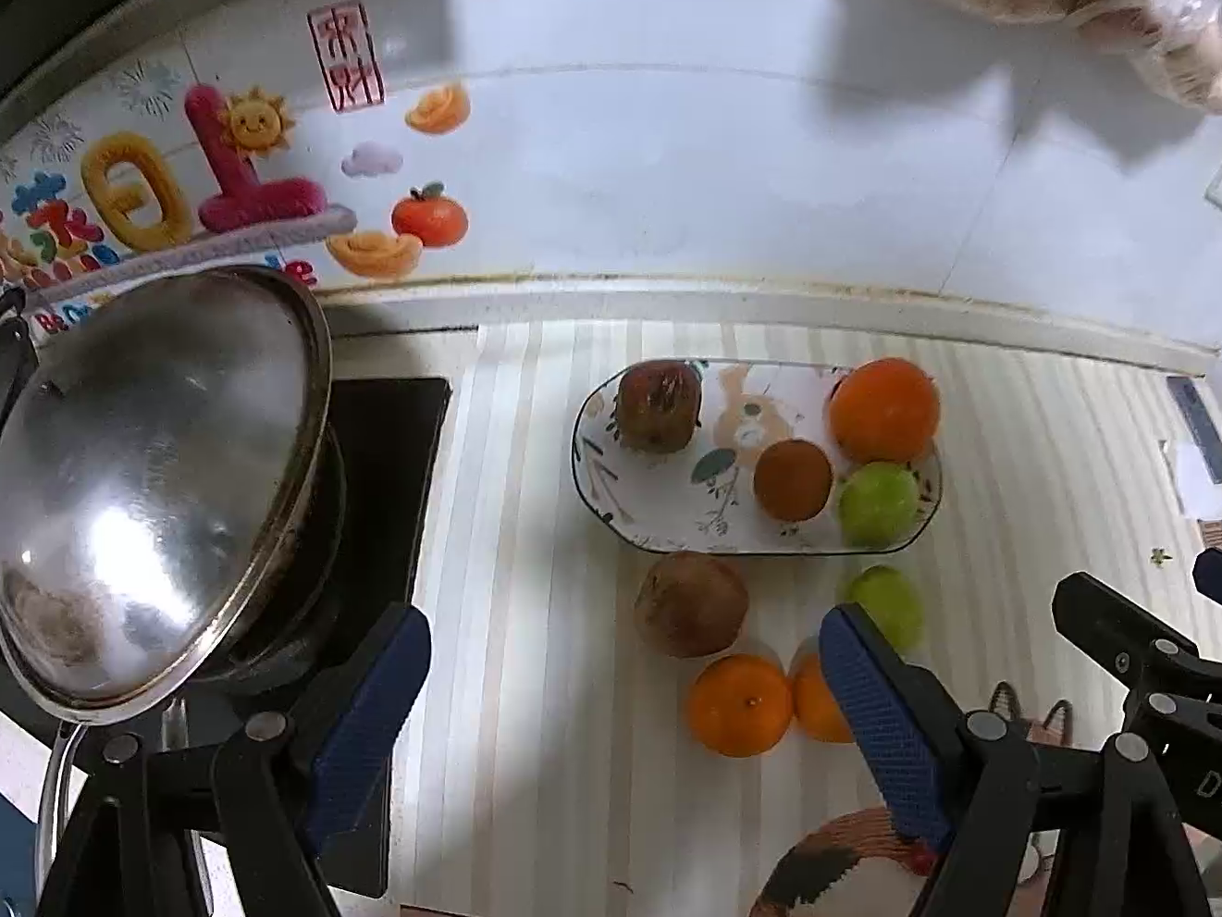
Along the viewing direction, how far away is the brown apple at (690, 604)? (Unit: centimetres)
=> Close to 30.5 cm.
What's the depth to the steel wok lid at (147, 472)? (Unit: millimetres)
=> The depth is 215 mm.
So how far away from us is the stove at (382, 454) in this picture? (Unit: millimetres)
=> It's roughly 418 mm from the lens.
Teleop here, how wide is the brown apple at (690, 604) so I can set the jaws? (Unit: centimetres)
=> I'd say 6.4 cm.
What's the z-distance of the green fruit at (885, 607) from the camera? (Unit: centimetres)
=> 31.2 cm, roughly.
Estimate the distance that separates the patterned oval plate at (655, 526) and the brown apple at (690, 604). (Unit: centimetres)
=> Estimated: 8.2 cm.
